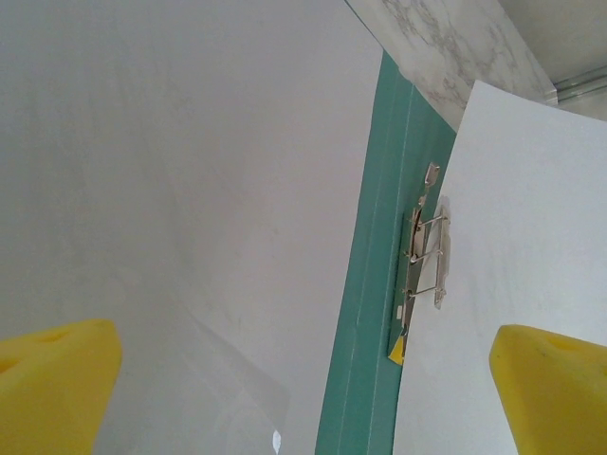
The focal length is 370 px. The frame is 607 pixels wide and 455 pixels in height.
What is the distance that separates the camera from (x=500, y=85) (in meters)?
0.442

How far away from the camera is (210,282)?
0.150 m

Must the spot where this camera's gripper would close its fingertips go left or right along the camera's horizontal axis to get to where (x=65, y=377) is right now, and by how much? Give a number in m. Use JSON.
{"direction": "left", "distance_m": 0.049}

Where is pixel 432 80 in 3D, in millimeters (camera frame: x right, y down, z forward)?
(112, -125, 316)

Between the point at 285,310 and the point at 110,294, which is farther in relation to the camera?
the point at 285,310

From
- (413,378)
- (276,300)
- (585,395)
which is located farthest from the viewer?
(413,378)

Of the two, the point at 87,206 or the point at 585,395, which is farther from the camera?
the point at 87,206

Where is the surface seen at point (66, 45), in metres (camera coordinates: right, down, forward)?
(-0.080, -0.061, 0.124)

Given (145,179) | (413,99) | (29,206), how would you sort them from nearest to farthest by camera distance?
1. (29,206)
2. (145,179)
3. (413,99)

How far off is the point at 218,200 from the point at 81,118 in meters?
0.057

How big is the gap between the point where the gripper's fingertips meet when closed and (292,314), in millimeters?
83

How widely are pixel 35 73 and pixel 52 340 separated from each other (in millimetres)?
88

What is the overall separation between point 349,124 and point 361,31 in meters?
0.074

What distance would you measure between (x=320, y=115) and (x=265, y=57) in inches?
1.69

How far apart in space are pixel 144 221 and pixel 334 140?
0.119m

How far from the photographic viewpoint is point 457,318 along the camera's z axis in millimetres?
286

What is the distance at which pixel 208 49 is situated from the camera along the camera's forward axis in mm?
163

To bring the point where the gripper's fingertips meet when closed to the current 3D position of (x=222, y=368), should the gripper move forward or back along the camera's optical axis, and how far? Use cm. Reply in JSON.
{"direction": "forward", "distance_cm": 5.3}

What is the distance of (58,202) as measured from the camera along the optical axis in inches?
4.61

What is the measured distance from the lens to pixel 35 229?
11.2 centimetres

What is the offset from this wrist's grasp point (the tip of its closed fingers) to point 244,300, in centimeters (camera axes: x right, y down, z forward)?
(-2.6, 0.3, 6.4)

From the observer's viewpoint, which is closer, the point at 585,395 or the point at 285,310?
the point at 585,395

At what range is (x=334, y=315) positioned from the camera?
0.643 feet

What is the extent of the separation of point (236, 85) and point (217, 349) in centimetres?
11.6

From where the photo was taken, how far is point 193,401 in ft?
0.454

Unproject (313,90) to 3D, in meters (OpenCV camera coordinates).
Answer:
(0.006, -0.076, 0.207)

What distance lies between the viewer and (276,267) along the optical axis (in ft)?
0.569
